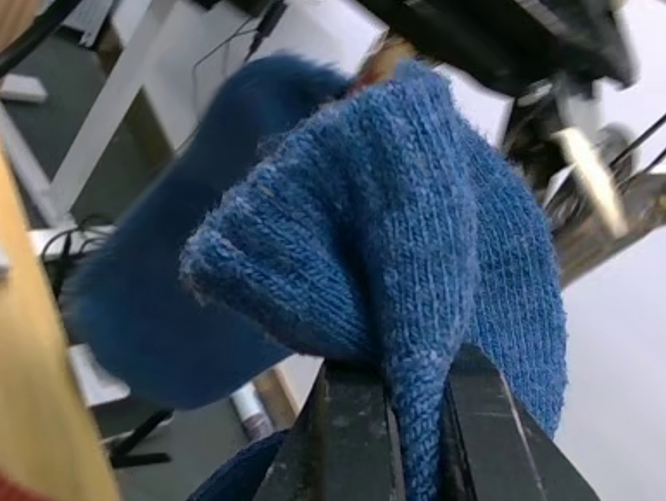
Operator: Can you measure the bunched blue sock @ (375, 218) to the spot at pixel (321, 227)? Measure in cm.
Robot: 0.7
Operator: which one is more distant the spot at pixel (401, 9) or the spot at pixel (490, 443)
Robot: spot at pixel (401, 9)
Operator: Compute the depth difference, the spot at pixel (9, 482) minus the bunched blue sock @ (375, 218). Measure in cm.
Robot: 13.9
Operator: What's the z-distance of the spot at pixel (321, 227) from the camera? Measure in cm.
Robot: 8.7
